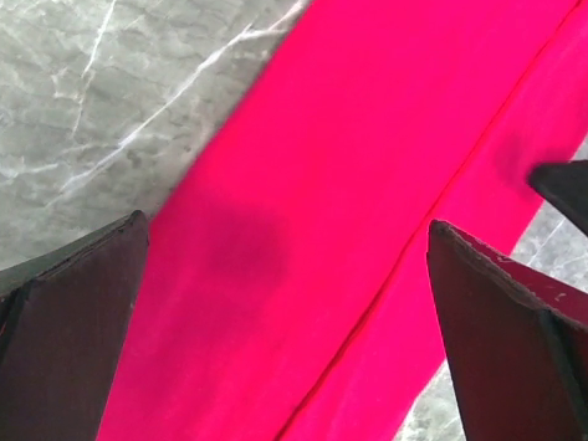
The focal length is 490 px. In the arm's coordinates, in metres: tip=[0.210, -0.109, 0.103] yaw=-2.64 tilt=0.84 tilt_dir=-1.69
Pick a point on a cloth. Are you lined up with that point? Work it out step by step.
Cloth: at (463, 49)
Going straight down, the gripper lands at: (184, 169)
Gap right in the image ≈ 0.172 m
Gap up in the image ≈ 0.056 m
Image right, in the arm's axes = (cos(yaw), sin(yaw)) = (cos(-2.64), sin(-2.64)) = (-0.877, -0.481)
Image up, in the arm's axes = (-sin(yaw), cos(yaw)) = (0.481, -0.877)
Move = gap right × image right + gap up × image up = 0.172 × (-0.877, -0.481) + 0.056 × (0.481, -0.877) = (-0.124, -0.132) m
New position = tip + move = (0.210, -0.109) + (-0.124, -0.132) = (0.086, -0.241) m
Length of the move = √((-0.124)² + (-0.132)²) = 0.181 m
Lined up (within 0.02 m)? 0.181 ≥ 0.02, so no
